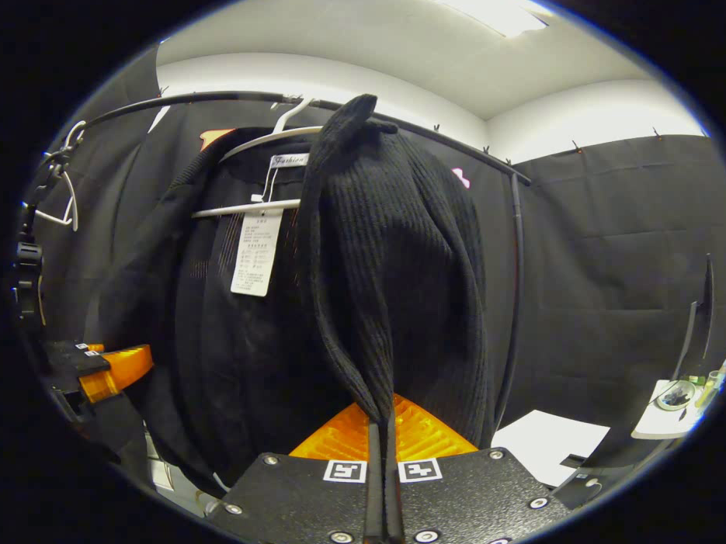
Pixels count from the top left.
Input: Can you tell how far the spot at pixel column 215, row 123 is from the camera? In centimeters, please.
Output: 77.1 centimeters from the camera.
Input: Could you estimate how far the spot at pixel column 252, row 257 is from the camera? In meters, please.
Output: About 0.217 meters.
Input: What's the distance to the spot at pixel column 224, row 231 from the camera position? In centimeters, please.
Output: Looks like 22.8 centimeters.
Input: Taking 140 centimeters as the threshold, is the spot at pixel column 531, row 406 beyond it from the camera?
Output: Nope
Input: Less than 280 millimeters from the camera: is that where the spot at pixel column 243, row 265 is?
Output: Yep
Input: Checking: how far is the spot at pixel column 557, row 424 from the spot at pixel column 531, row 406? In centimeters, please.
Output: 35.4 centimeters
